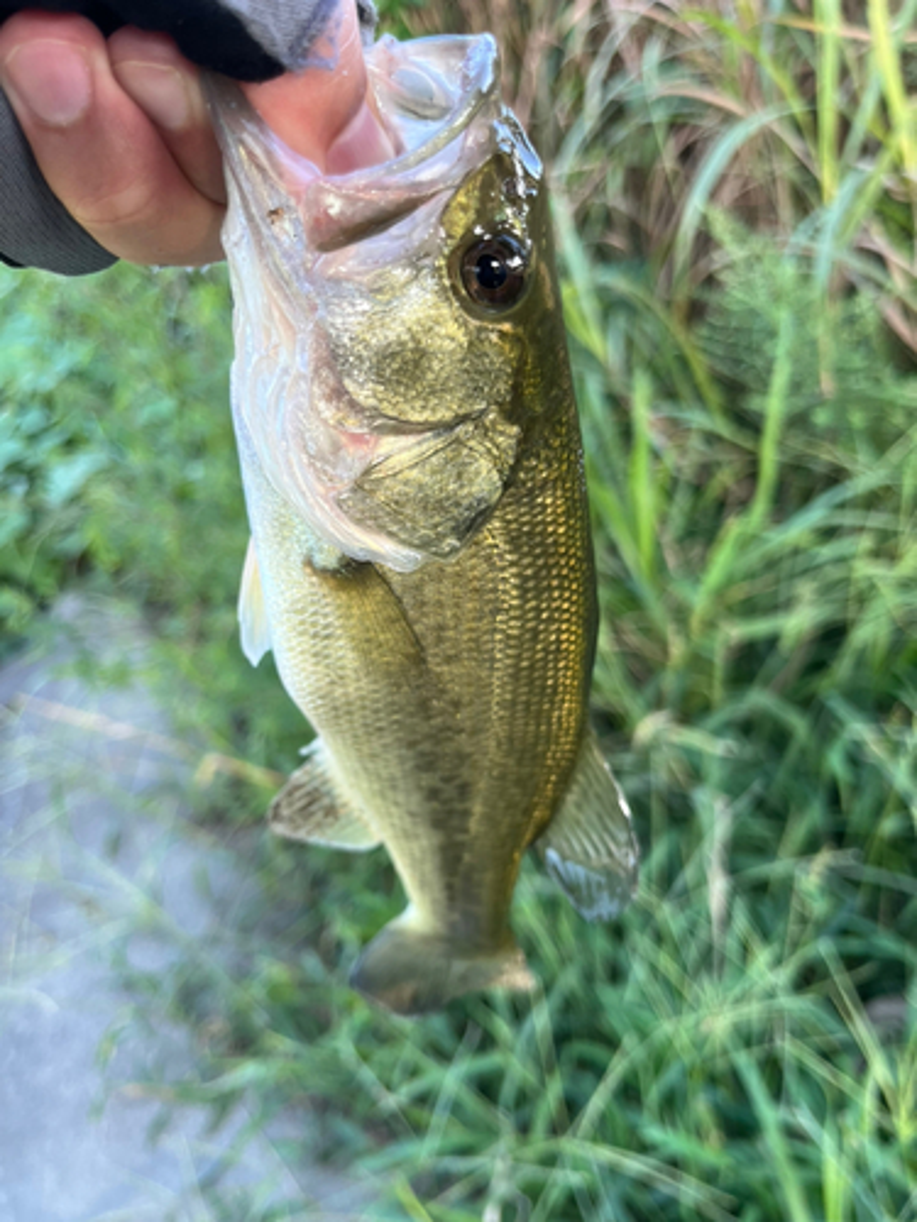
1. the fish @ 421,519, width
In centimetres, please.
I'd estimate 7.4cm.
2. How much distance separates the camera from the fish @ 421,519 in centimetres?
It's about 24.5cm away.
